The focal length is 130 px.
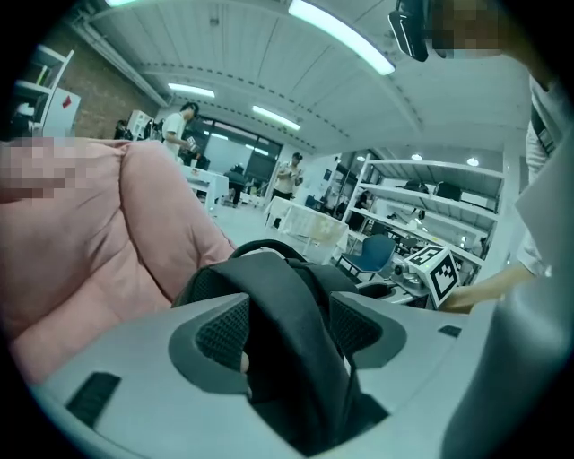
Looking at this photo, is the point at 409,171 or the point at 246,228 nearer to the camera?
the point at 409,171

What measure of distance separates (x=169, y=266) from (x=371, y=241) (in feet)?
6.156

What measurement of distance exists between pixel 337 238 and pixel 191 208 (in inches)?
61.16

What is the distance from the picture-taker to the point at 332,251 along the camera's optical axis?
1.625m

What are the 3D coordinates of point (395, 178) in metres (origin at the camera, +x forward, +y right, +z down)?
(2.023, 1.943, -0.894)

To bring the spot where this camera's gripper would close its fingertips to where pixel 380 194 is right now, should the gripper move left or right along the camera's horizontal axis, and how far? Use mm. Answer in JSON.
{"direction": "right", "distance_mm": 1486}

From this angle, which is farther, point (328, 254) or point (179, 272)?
point (328, 254)

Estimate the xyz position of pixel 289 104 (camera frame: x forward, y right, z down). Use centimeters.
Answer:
(246.0, 0.2, -281.0)

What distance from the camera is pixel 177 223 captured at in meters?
0.234

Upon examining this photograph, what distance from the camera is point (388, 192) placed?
163.2cm

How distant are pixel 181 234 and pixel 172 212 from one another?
5.0 cm

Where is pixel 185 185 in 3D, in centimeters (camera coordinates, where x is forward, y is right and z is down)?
(27.2, -24.9, -10.3)

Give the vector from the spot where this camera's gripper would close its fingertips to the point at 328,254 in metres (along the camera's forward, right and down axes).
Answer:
(1.561, 0.494, 0.282)

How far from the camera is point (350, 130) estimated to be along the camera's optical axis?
2.726 metres

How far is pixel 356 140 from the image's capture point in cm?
303.4

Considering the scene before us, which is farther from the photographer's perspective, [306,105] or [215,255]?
[306,105]

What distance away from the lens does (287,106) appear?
255.4cm

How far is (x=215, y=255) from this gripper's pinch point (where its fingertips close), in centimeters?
25.9

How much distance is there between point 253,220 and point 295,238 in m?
1.041

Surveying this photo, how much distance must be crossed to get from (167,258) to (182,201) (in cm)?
12.6

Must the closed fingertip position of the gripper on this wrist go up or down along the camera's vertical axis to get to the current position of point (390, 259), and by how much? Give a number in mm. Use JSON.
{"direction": "down", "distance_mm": 310}

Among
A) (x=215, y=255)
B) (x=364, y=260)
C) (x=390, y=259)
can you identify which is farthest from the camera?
(x=364, y=260)

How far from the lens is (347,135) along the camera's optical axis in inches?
118.18

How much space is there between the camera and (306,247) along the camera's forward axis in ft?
6.898

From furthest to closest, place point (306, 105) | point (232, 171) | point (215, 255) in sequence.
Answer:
point (232, 171)
point (306, 105)
point (215, 255)

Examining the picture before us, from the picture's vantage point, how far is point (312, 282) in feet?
0.618

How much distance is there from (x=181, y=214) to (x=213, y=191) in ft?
5.289
